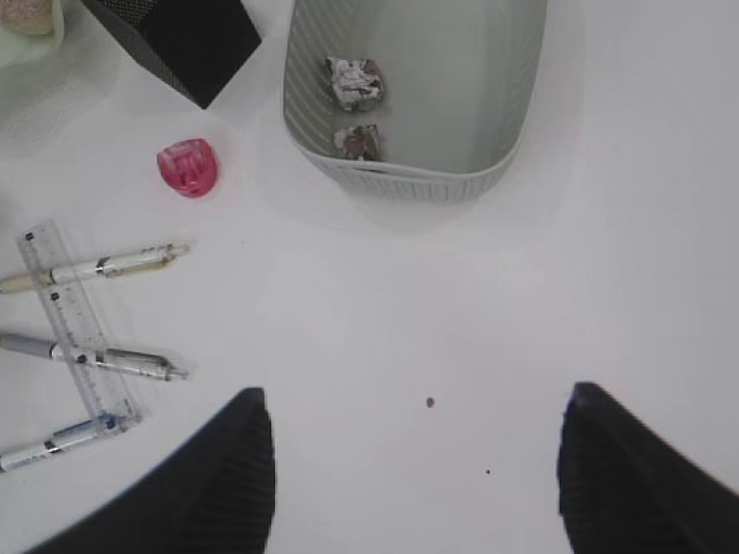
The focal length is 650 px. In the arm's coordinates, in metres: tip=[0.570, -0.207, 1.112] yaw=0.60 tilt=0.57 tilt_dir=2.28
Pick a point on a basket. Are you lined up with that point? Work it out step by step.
Basket: at (452, 40)
Where the gripper would land: (439, 372)
Gap right in the image ≈ 0.014 m
Gap up in the image ≈ 0.249 m
Image right, in the arm's axes = (cos(yaw), sin(yaw)) = (cos(0.60), sin(0.60)) = (0.825, 0.565)
Image up, in the arm's axes = (-sin(yaw), cos(yaw)) = (-0.565, 0.825)
Move = gap right · image right + gap up · image up = 0.014 · (0.825, 0.565) + 0.249 · (-0.565, 0.825) = (-0.129, 0.213) m
New position = tip + move = (0.570, -0.207) + (-0.129, 0.213) = (0.441, 0.006) m
Distance to move = √((-0.129)² + 0.213²) = 0.249 m
Lined up (within 0.02 m)? 0.249 ≥ 0.02, so no
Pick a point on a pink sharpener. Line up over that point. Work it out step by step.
Pink sharpener: at (186, 162)
Where the gripper would land: (439, 372)
Gap right in the image ≈ -0.180 m
Gap up in the image ≈ 0.152 m
Image right, in the arm's axes = (cos(yaw), sin(yaw)) = (cos(0.60), sin(0.60)) = (0.825, 0.565)
Image up, in the arm's axes = (-sin(yaw), cos(yaw)) = (-0.565, 0.825)
Move = gap right · image right + gap up · image up = -0.180 · (0.825, 0.565) + 0.152 · (-0.565, 0.825) = (-0.234, 0.024) m
New position = tip + move = (0.570, -0.207) + (-0.234, 0.024) = (0.336, -0.183) m
Distance to move = √((-0.234)² + 0.024²) = 0.235 m
Lined up to begin with (within 0.02 m)? 0.235 ≥ 0.02, so no
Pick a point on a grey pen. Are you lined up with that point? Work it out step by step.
Grey pen: at (152, 366)
Where the gripper would land: (439, 372)
Gap right in the image ≈ -0.197 m
Gap up in the image ≈ 0.008 m
Image right, in the arm's axes = (cos(yaw), sin(yaw)) = (cos(0.60), sin(0.60)) = (0.825, 0.565)
Image up, in the arm's axes = (-sin(yaw), cos(yaw)) = (-0.565, 0.825)
Move = gap right · image right + gap up · image up = -0.197 · (0.825, 0.565) + 0.008 · (-0.565, 0.825) = (-0.167, -0.105) m
New position = tip + move = (0.570, -0.207) + (-0.167, -0.105) = (0.403, -0.312) m
Distance to move = √((-0.167)² + (-0.105)²) = 0.197 m
Lined up (within 0.02 m)? 0.197 ≥ 0.02, so no
